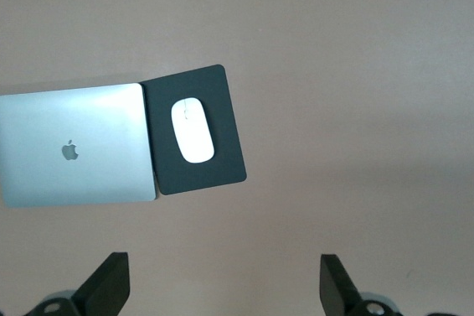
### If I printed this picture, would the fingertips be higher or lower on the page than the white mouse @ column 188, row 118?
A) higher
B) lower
B

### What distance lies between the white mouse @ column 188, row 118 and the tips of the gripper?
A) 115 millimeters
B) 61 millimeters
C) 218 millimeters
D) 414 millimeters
D

